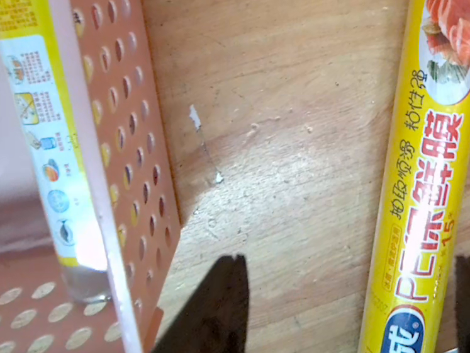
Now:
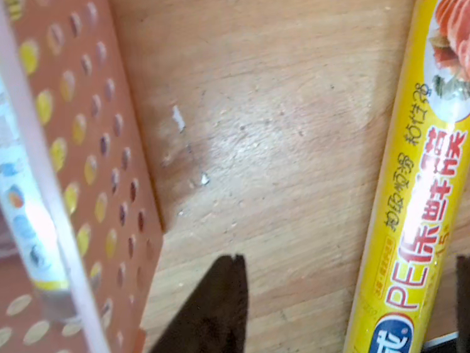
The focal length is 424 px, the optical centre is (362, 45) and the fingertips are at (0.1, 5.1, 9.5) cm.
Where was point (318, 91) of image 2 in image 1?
[324, 88]
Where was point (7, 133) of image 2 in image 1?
[49, 109]
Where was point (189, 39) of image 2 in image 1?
[205, 41]
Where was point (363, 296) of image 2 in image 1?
[373, 293]
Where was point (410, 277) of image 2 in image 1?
[418, 266]
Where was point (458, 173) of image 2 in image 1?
[459, 156]
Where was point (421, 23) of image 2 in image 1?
[415, 14]
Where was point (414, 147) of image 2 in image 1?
[414, 132]
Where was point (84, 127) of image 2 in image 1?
[117, 100]
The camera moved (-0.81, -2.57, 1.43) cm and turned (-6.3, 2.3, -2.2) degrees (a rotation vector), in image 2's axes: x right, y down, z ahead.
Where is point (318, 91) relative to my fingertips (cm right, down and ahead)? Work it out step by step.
Match in image 1: (324, 88)
Lens distortion: small
Corrected for the turn = (324, 88) rotated by (6.3, -2.3, 2.2) degrees = (306, 40)
Parallax in y = 40 − 91 = -51 px
Pixels from centre = 40 − 45 = -5 px
Depth = (focal length × move down − pixels from centre × move ahead) ÷ parallax = (424 × (-2.57) − (-5) × 1.43) ÷ (-51) = (-1089.68 − (-7.15)) ÷ (-51) = -1082.53 ÷ (-51) = 21.2 cm
Right of the camera ≈ -2.2 cm
Down from the camera ≈ 2.1 cm
From the fingertips = (right, down, depth) − fingertips = (-2.2, 2.1, 21.2) − (0.1, 5.1, 9.5) = (-2.3, -3.0, 11.7) cm
Is that point where the fingertips would close? no
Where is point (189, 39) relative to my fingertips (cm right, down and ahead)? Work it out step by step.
Match in image 1: (205, 41)
Lens distortion: small
Corrected for the turn = (205, 41) rotated by (6.3, -2.3, 2.2) degrees = (185, -13)
Parallax in y = -13 − 39 = -52 px
Pixels from centre = -13 − 45 = -58 px
Depth = (focal length × move down − pixels from centre × move ahead) ÷ parallax = (424 × (-2.57) − (-58) × 1.43) ÷ (-52) = (-1089.68 − (-82.94)) ÷ (-52) = -1006.74 ÷ (-52) = 19.4 cm
Right of the camera = (x − centre x) × depth ÷ focal length = (189 − 362) × 19.4 ÷ 424 = -7.9 cm
Down from the camera = (y − centre y) × depth ÷ focal length = (39 − 45) × 19.4 ÷ 424 = -0.3 cm
From the fingertips = (right, down, depth) − fingertips = (-7.9, -0.3, 19.4) − (0.1, 5.1, 9.5) = (-8.0, -5.4, 9.9) cm
Is that point where the fingertips would close? no
